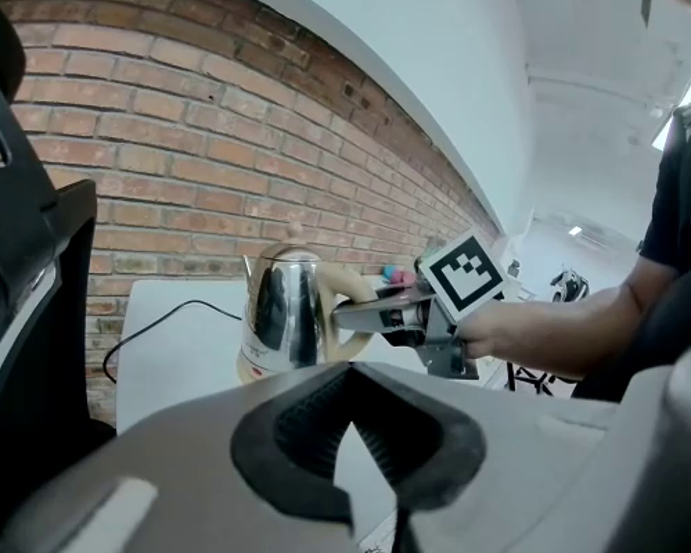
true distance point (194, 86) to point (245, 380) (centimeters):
57.7
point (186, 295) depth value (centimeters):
42.2
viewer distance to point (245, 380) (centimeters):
28.8
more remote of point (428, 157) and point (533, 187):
point (533, 187)
